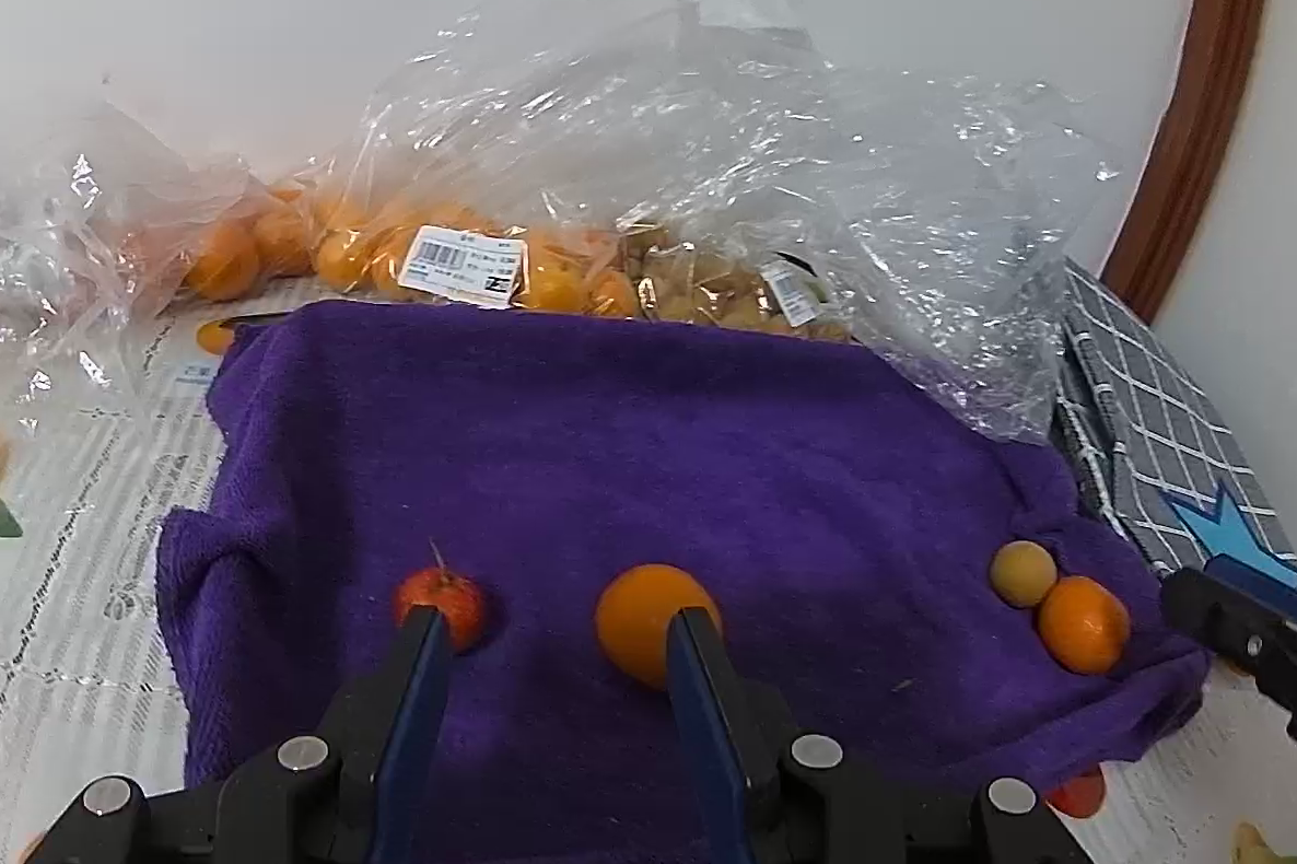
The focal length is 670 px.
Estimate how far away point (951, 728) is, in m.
0.171
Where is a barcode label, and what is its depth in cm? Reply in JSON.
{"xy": [456, 265], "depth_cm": 31.9}
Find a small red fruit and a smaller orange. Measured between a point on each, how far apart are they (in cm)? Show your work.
Small red fruit: pixel (444, 581), depth ~ 16.7 cm
Smaller orange: pixel (1082, 620), depth ~ 18.3 cm
Difference in the image plane ~ 21.9 cm
Depth difference = 18.3 - 16.7 = 1.6 cm
Straight-line distance = sqrt(difference in the image plane**2 + depth difference**2) = sqrt(21.9**2 + 1.6**2) = 22.0 cm
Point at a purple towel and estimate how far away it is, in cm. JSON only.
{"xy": [559, 452], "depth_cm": 24.8}
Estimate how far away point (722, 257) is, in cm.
33.6
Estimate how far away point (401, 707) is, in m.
0.086
